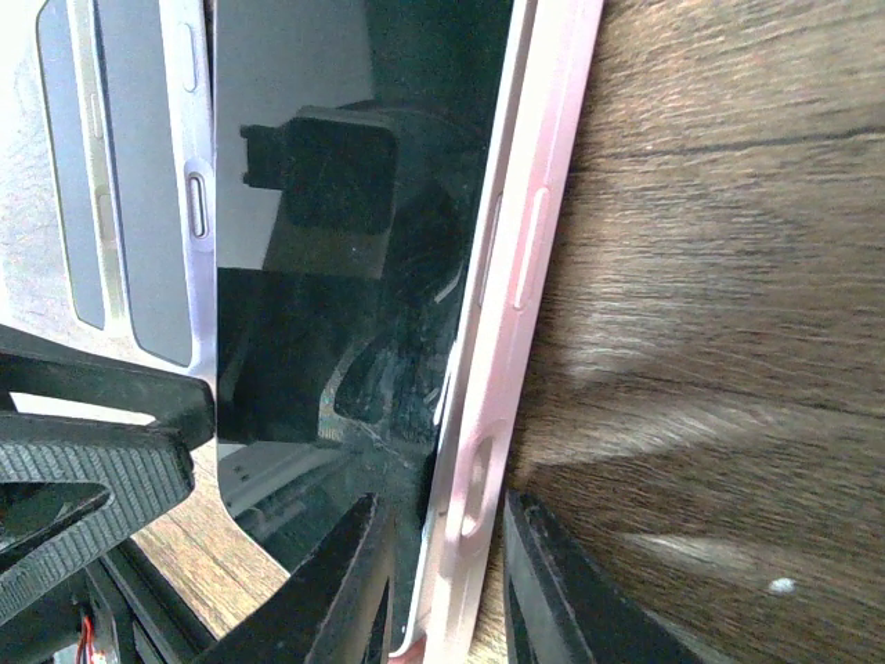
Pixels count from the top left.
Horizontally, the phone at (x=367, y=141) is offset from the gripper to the left.
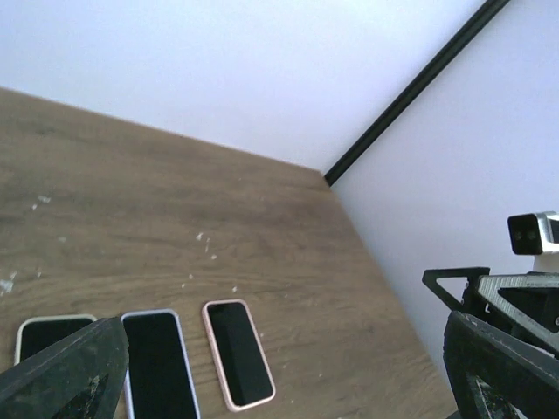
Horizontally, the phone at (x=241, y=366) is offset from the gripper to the left.
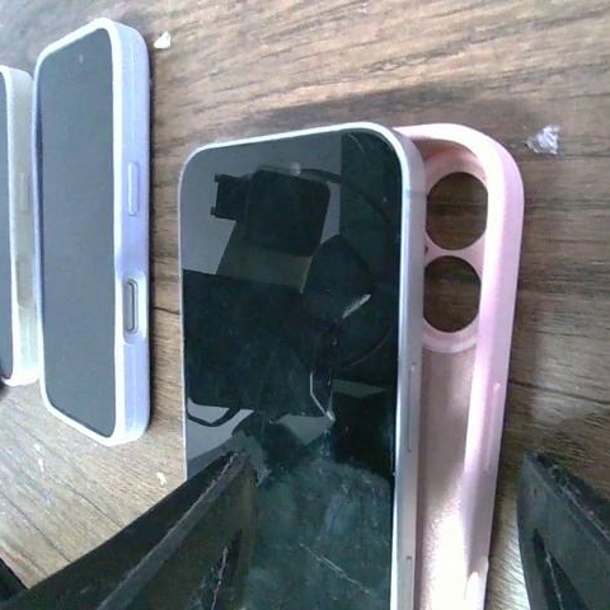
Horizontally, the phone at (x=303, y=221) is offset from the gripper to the left.
